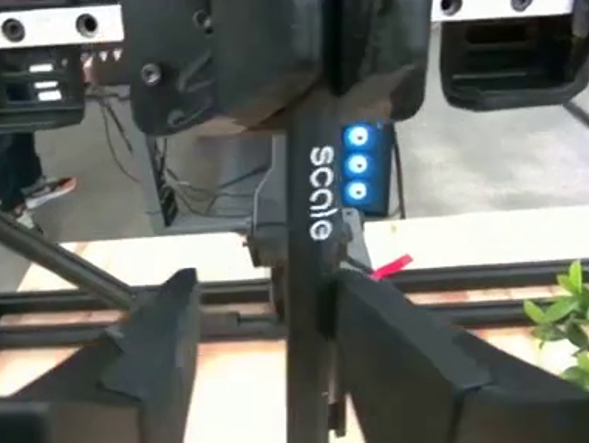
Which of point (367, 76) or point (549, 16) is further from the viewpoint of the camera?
point (549, 16)

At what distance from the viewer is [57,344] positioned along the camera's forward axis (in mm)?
527

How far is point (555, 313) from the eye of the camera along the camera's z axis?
1.302 ft

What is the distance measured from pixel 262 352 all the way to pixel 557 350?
0.275 metres

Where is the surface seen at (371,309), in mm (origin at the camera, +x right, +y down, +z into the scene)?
(13, 15, 89)

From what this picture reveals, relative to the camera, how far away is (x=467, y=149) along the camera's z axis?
2.541 m

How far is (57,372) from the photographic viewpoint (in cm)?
6.0

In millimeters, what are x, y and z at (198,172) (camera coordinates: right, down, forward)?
(-478, -241, 2452)

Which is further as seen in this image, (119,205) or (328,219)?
(119,205)

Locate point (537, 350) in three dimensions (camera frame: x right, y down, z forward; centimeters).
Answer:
(22.2, 12.0, 50.4)

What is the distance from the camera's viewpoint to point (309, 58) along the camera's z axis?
0.084 meters

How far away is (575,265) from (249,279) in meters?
0.315

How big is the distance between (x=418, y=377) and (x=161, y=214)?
6.427 ft

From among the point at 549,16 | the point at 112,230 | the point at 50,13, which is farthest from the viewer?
the point at 112,230

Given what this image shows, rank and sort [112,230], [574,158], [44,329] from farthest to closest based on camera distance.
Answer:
[574,158]
[112,230]
[44,329]

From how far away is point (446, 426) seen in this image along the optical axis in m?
0.069

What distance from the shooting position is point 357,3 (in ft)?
0.286

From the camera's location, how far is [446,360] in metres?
0.072

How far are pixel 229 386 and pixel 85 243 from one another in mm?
322

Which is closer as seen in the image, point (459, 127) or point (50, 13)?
point (50, 13)

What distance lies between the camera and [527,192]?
2200 millimetres

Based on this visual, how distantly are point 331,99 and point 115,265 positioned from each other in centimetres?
59.1

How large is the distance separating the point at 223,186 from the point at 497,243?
1799 mm
